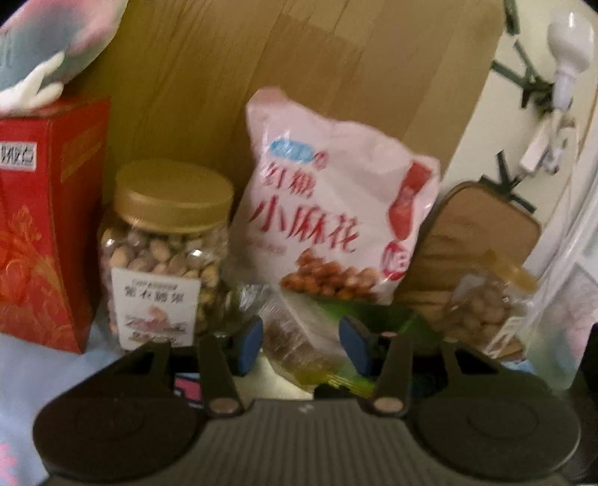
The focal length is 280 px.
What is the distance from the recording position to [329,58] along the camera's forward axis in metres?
0.21

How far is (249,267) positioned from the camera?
0.24 m

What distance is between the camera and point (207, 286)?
183 mm

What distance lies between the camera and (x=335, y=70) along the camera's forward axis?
219 millimetres

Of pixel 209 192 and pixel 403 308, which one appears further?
pixel 403 308

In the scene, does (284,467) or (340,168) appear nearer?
(284,467)

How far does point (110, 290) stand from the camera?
0.16 m

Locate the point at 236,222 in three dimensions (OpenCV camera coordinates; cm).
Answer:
(-6.1, -3.0, 23.7)

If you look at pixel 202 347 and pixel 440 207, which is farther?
pixel 440 207

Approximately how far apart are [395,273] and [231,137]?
0.690 ft

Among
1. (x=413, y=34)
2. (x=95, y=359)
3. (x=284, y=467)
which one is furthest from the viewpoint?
(x=413, y=34)

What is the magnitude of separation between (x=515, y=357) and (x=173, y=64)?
687 millimetres

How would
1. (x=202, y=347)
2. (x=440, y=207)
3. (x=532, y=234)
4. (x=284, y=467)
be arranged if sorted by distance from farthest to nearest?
(x=532, y=234) → (x=440, y=207) → (x=202, y=347) → (x=284, y=467)

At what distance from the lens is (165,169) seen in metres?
0.18

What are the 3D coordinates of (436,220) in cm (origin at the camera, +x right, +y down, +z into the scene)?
(18.0, -5.1, 35.2)

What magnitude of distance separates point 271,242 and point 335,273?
0.06m

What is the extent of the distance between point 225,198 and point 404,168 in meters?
0.19

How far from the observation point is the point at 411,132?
0.28 m

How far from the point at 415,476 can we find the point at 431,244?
375mm

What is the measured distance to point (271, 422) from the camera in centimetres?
5.3

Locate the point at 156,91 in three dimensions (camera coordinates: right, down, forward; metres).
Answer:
(-0.132, -0.147, 0.189)

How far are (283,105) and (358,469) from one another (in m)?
0.24

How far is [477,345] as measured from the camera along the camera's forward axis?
0.29 meters
